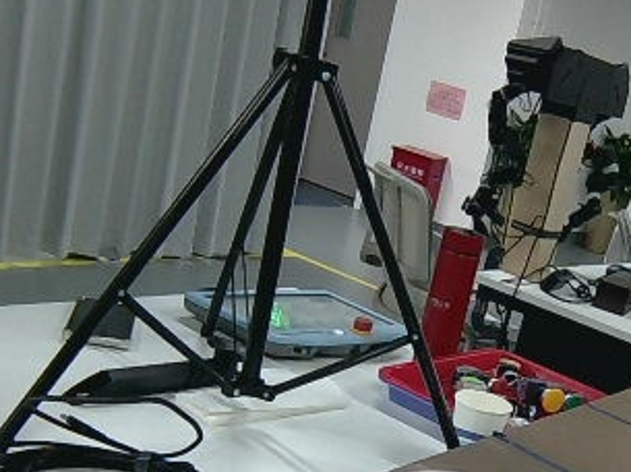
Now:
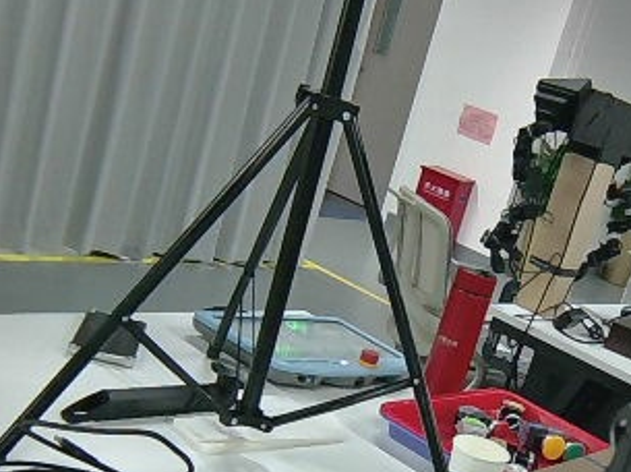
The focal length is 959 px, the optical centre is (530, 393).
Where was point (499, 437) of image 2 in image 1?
[499, 393]
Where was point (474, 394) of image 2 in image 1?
[471, 354]
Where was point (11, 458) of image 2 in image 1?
[20, 438]
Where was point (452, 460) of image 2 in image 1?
[455, 414]
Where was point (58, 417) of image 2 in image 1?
[63, 396]
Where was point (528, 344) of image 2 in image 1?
[517, 309]
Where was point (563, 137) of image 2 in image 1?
[537, 98]
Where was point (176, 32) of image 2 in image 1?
[136, 25]
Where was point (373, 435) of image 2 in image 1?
[373, 400]
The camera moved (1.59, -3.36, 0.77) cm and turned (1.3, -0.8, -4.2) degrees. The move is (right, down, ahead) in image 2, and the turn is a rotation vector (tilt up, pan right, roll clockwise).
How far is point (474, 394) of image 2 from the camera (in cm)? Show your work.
In image 1: (471, 354)
Lens distortion: small
Corrected for the turn = (471, 354) rotated by (-1.3, 0.8, 4.2) degrees = (487, 372)
Parallax in y = 372 − 394 = -22 px
Pixels from centre = 372 − 393 = -21 px
Depth = (focal length × move down − pixels from centre × move ahead) / parallax = (959 × (-3.36) − (-21) × 0.77) / (-22) = (-3222.24 − (-16.17)) / (-22) = -3206.07 / (-22) = 145.7 cm
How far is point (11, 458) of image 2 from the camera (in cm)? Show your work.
In image 1: (20, 438)
Lens distortion: small
Corrected for the turn = (20, 438) rotated by (-1.3, 0.8, 4.2) degrees = (34, 423)
Parallax in y = 423 − 458 = -35 px
Pixels from centre = 423 − 393 = 30 px
Depth = (focal length × move down − pixels from centre × move ahead) / parallax = (959 × (-3.36) − 30 × 0.77) / (-35) = (-3222.24 − 23.1) / (-35) = -3245.34 / (-35) = 92.7 cm
